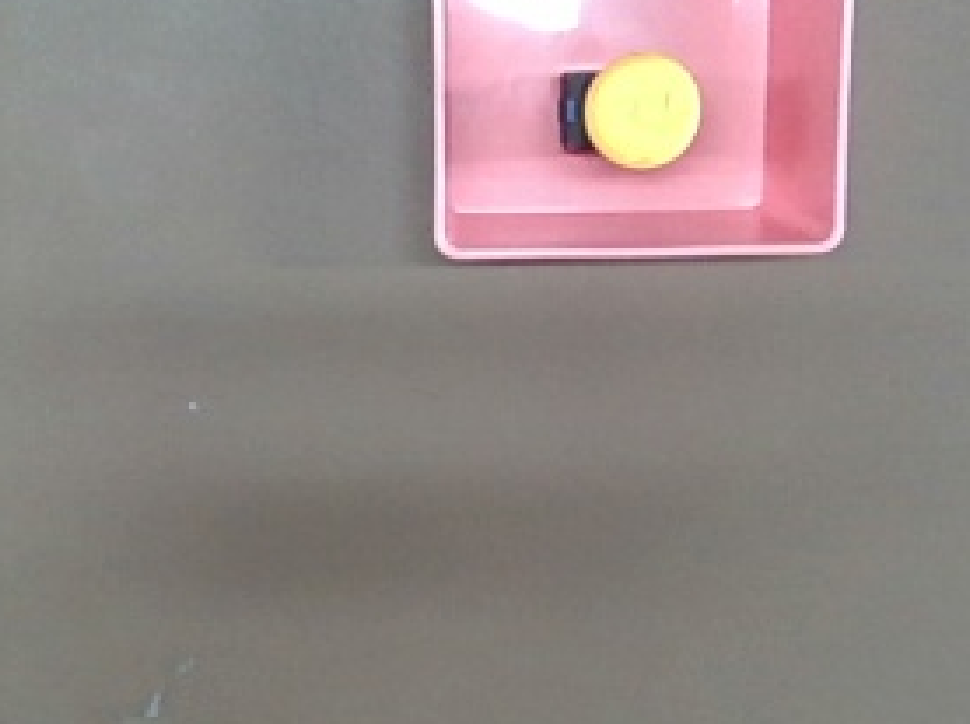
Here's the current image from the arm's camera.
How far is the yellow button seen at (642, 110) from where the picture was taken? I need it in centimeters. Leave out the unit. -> 46.1
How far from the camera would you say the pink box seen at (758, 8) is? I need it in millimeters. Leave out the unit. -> 531
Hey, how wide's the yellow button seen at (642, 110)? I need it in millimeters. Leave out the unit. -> 39
